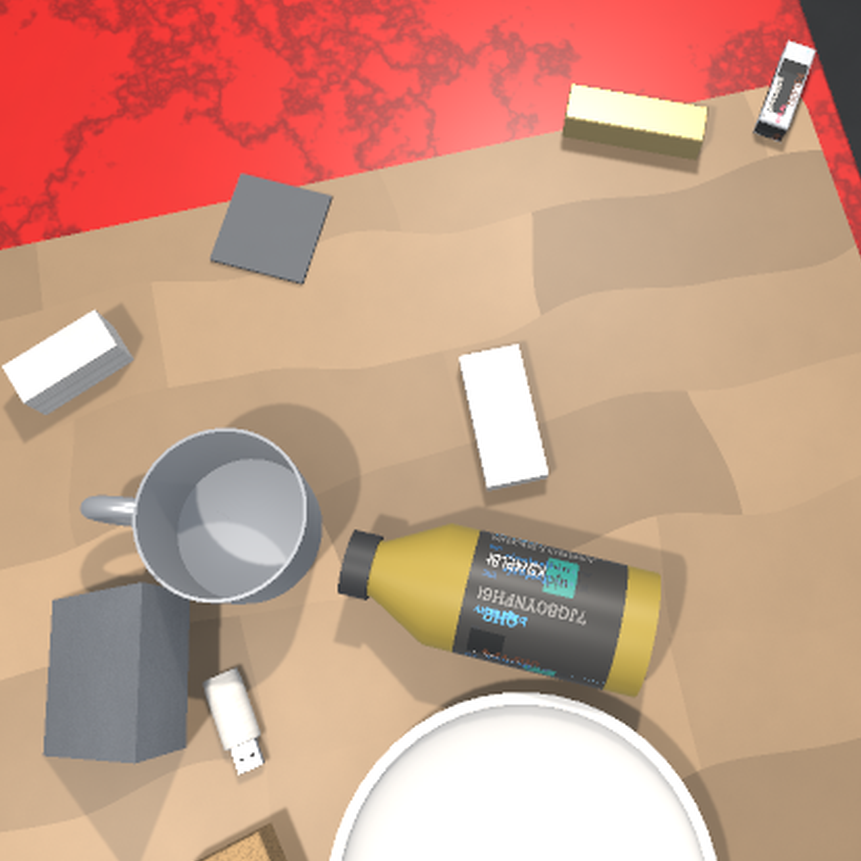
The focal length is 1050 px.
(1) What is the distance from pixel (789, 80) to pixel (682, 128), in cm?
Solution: approx. 6.9cm
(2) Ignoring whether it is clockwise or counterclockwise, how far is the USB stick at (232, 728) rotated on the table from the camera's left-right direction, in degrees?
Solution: approx. 67°
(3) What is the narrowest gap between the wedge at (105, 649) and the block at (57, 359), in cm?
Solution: approx. 9.3cm
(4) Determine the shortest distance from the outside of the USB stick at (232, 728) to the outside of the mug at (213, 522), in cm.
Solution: approx. 3.0cm
